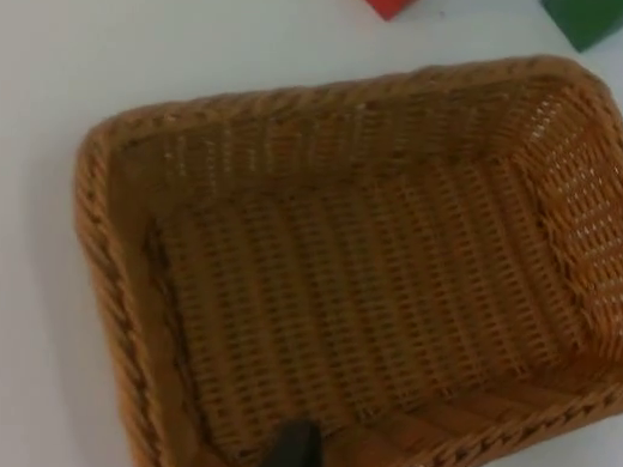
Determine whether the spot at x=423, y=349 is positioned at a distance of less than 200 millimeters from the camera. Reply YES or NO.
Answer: NO
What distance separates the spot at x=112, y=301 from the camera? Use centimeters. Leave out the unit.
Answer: 30.1
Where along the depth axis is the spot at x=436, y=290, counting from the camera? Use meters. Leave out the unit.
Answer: 0.403
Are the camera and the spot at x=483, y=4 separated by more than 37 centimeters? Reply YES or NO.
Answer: YES
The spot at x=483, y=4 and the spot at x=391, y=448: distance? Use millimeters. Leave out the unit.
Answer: 319
